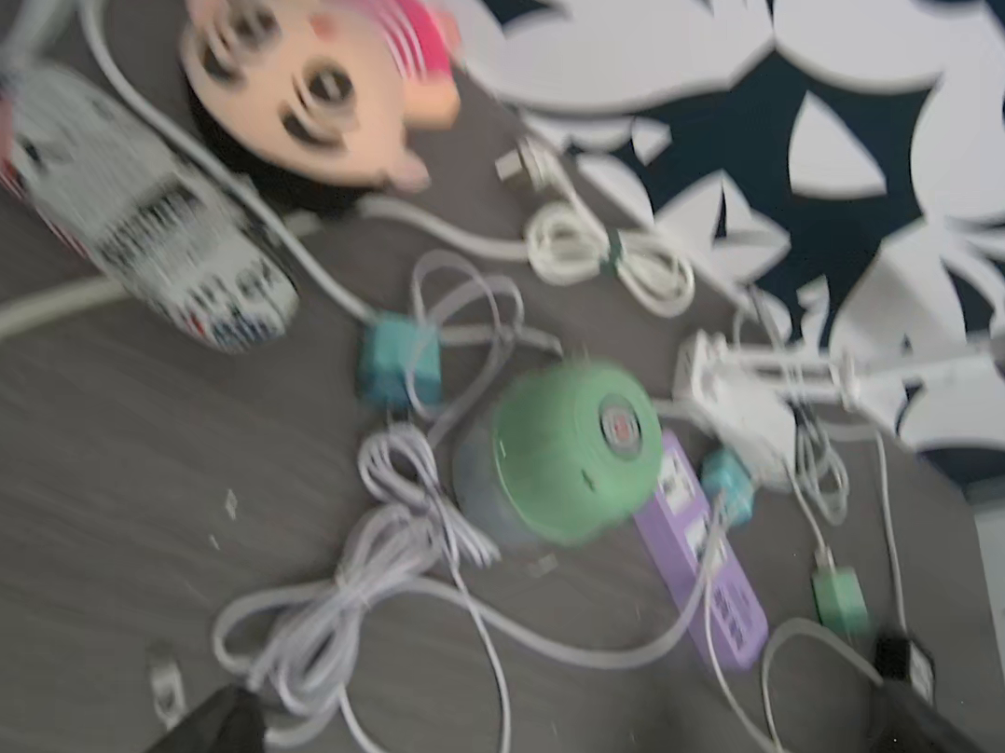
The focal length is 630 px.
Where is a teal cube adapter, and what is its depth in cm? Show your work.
Pixel: (398, 335)
Edge pixels: (400, 315), (400, 409)
Apparent span = 409 - 315 = 94 px
Real span ≈ 5.2 cm
Distance = focal length * real span / apparent span = 630 * 5.2 / 94 = 34.9 cm
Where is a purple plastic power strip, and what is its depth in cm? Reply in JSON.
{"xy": [672, 521], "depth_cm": 44.3}
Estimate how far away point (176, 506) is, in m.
0.289
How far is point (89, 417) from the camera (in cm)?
27.9
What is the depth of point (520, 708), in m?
0.358
